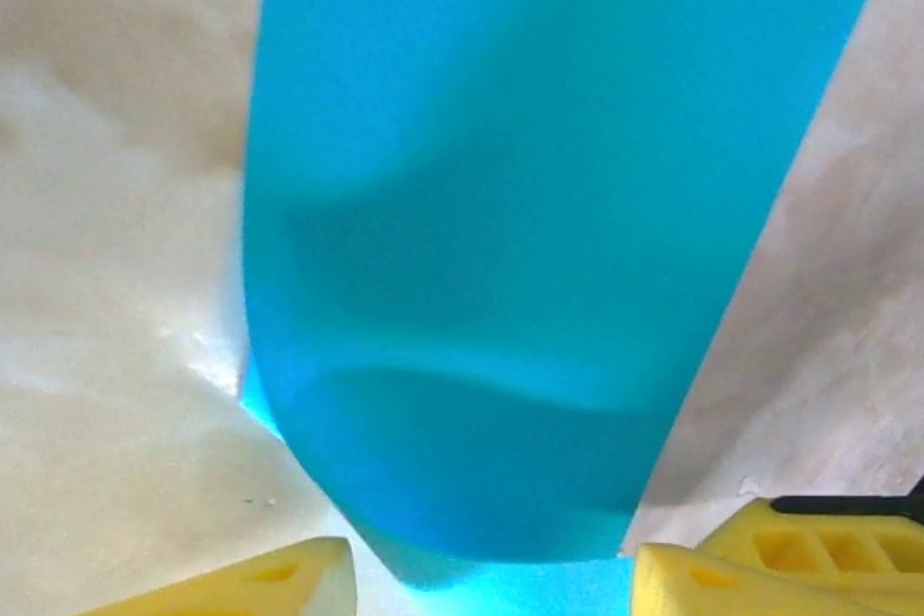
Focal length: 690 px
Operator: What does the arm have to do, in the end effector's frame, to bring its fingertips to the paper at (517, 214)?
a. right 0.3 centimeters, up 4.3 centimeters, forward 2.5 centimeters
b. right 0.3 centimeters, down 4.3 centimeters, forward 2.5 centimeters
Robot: a
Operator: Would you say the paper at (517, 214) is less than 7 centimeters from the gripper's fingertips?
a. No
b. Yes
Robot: b
